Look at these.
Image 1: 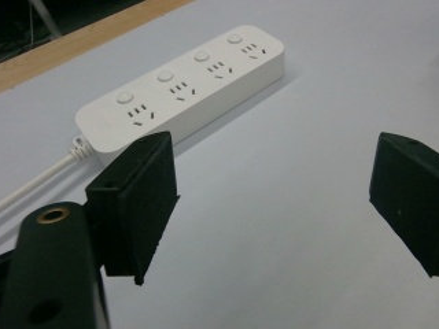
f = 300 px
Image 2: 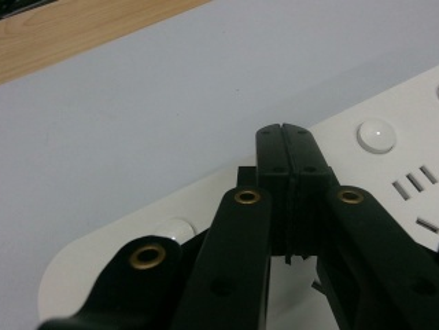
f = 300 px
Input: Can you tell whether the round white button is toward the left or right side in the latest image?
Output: Right.
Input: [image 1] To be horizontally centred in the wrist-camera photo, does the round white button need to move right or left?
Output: Right.
